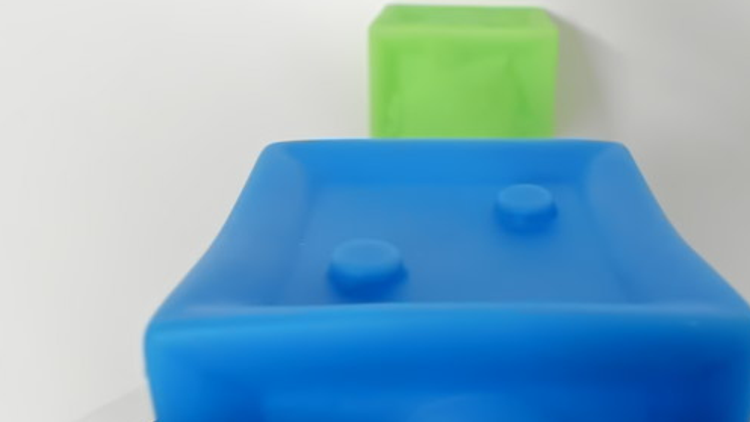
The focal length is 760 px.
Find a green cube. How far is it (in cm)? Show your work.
Pixel: (455, 70)
Edges: (371, 71), (555, 71)
Size in pixels = 555 − 371 = 184 px
Actual size ≈ 5.2 cm
Depth = focal length × actual size / size in pixels = 760 × 5.2 / 184 = 21.5 cm
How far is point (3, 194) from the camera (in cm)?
28.2
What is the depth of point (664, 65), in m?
0.27
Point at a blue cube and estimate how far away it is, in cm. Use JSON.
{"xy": [472, 389], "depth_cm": 7.1}
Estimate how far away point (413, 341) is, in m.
0.07
